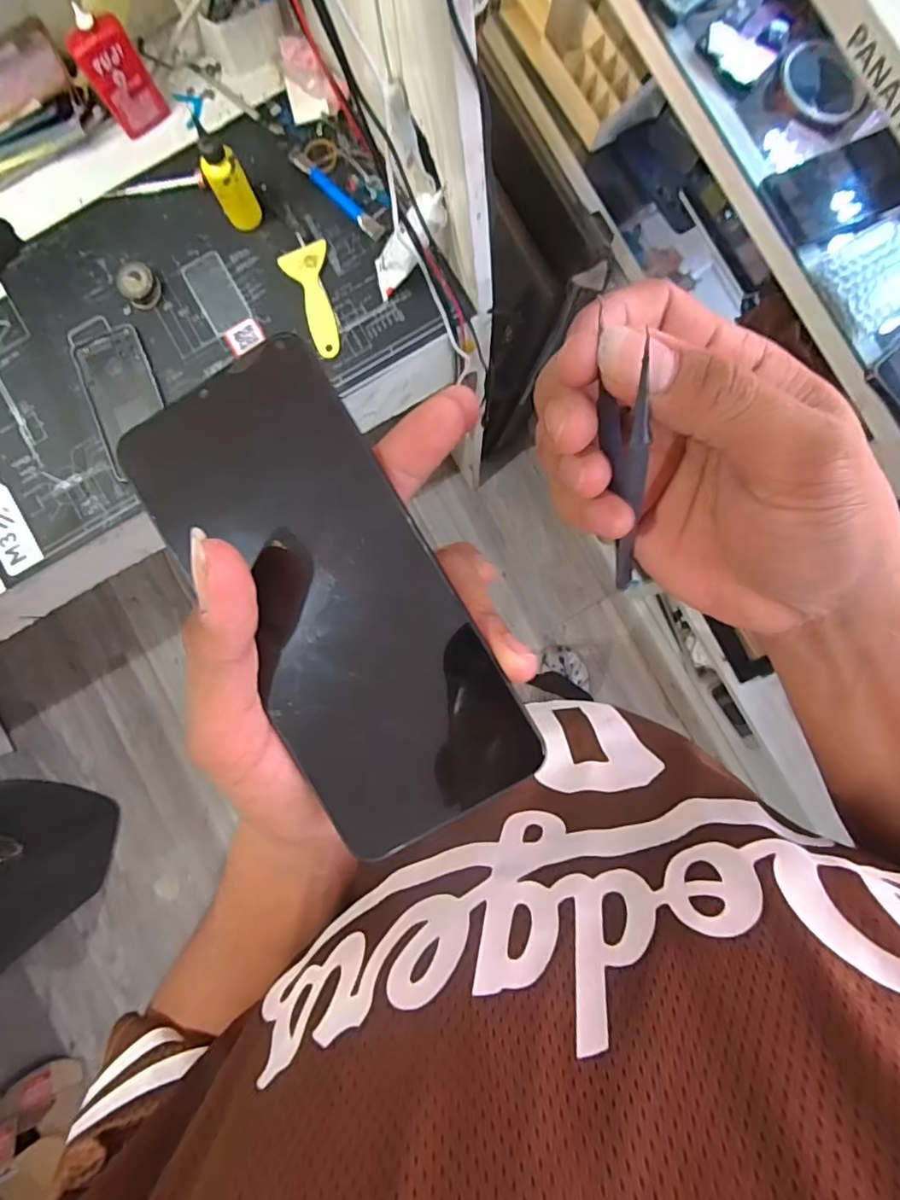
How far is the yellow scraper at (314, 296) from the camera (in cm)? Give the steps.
Edges: (304, 243), (322, 359)
Actual size across the view ≈ 12.8 cm
Size in pixels = √((322 - 304)² + (359 - 243)²) = 117 px
Focal length ≈ 570 px
Depth = focal length × actual size / size in pixels = 570 × 12.8 / 117 = 62.4 cm
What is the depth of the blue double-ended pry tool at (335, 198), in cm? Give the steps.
Edges: (289, 153), (382, 237)
Actual size across the view ≈ 13.5 cm
Size in pixels = √((382 - 289)² + (237 - 153)²) = 125 px
Depth = focal length × actual size / size in pixels = 570 × 13.5 / 125 = 61.6 cm
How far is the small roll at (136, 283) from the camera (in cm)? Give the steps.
Edges: (138, 261), (138, 311)
Actual size across the view ≈ 5.4 cm
Size in pixels = 311 - 261 = 50 px
Depth = focal length × actual size / size in pixels = 570 × 5.4 / 50 = 61.6 cm
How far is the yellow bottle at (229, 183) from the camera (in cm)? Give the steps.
Edges: (195, 123), (260, 227)
Actual size across the view ≈ 12.5 cm
Size in pixels = √((260 - 195)² + (227 - 123)²) = 123 px
Depth = focal length × actual size / size in pixels = 570 × 12.5 / 123 = 57.9 cm
